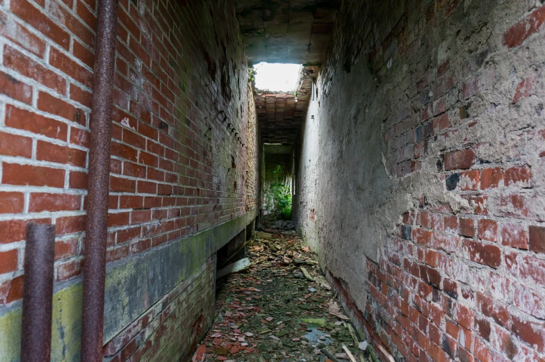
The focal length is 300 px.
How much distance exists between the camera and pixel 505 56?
4.32 feet

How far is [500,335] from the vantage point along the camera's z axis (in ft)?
4.26

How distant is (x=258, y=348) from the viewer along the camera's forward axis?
311 cm

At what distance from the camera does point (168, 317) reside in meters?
2.25

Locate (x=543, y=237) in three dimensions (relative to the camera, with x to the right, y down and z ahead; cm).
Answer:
(103, 22, 112)

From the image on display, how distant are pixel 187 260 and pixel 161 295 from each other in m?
0.53

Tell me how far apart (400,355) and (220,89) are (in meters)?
3.50

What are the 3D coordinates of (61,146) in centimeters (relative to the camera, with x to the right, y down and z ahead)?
(-80, -13, 112)

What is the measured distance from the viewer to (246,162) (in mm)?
7262

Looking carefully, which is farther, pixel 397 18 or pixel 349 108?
pixel 349 108

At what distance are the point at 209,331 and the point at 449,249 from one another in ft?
9.20

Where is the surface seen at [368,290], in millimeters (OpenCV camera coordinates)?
(955, 1083, 2932)

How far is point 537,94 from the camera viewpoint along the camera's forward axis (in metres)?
1.15

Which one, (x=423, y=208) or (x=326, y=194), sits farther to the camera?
(x=326, y=194)

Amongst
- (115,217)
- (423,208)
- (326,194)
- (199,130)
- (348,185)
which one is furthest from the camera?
(326,194)

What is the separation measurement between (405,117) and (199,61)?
1995 mm

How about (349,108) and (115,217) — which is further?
(349,108)

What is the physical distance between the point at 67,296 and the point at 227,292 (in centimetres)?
379

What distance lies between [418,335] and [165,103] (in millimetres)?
2337

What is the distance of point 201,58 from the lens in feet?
9.93

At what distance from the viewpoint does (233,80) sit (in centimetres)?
517

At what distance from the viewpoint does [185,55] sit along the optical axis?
2521 millimetres

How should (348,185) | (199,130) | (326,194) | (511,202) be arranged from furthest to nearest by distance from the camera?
(326,194) > (348,185) > (199,130) > (511,202)
